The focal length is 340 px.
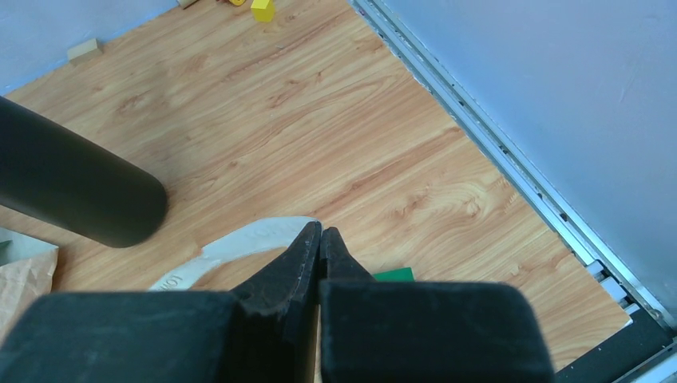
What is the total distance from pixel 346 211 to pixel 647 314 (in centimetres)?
30.7

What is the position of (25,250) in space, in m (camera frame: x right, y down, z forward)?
(-0.392, 0.077, 0.430)

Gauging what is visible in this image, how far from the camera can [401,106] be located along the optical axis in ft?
1.431

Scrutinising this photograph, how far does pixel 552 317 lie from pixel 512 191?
131mm

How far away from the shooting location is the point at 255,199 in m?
0.414

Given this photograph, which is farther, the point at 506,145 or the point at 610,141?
the point at 506,145

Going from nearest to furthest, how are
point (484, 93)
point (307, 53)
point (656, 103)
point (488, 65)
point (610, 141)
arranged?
point (656, 103)
point (610, 141)
point (488, 65)
point (484, 93)
point (307, 53)

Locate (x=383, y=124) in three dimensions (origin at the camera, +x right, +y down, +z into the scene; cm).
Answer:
(6.1, -8.1, 42.9)

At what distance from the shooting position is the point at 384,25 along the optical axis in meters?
0.492

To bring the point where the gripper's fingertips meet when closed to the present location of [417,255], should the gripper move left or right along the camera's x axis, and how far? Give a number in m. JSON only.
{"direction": "right", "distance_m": 0.094}

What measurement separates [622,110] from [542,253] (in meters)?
0.151

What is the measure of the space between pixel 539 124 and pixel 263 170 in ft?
1.034

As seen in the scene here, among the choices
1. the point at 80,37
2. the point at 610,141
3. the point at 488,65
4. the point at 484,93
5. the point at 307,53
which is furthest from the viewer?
the point at 80,37

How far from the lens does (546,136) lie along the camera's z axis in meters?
0.355

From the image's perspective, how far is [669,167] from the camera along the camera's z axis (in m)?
0.261

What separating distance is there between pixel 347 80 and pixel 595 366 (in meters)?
0.411

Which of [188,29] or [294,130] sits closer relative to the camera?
[294,130]

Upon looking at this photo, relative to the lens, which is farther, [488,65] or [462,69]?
[462,69]

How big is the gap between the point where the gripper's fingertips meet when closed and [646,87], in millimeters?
267

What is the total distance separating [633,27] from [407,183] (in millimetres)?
228

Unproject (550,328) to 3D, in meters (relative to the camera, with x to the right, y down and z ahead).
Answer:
(0.204, 0.132, 0.321)

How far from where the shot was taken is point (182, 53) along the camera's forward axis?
0.527m

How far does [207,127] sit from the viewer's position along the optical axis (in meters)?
0.466

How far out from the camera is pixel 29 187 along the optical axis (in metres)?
0.282

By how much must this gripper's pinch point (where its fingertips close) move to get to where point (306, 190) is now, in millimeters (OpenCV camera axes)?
(-27, -17, 260)

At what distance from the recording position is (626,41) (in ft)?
0.789

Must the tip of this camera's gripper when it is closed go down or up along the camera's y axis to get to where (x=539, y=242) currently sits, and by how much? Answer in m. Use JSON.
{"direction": "down", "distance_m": 0.037}
